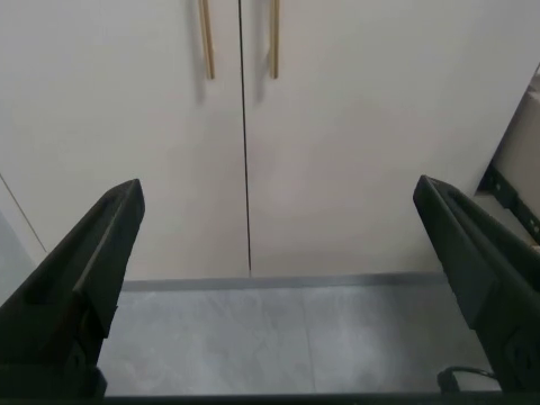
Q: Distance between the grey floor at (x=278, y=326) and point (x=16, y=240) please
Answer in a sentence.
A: The real-world distance between the grey floor at (x=278, y=326) and point (x=16, y=240) is approximately 565mm.
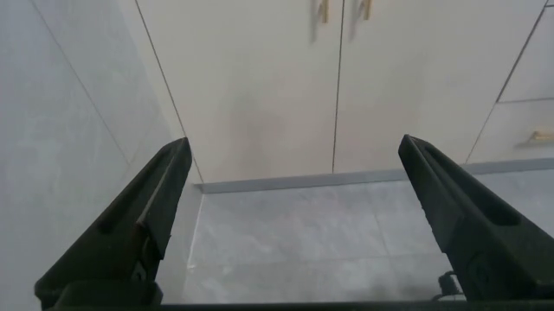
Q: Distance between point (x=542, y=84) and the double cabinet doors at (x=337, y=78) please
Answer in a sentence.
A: The real-world distance between point (x=542, y=84) and the double cabinet doors at (x=337, y=78) is approximately 516mm.
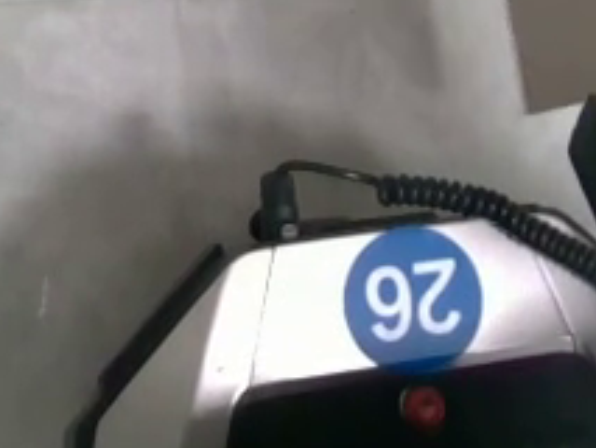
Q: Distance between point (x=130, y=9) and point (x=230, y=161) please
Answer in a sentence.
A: The real-world distance between point (x=130, y=9) and point (x=230, y=161) is approximately 172mm.
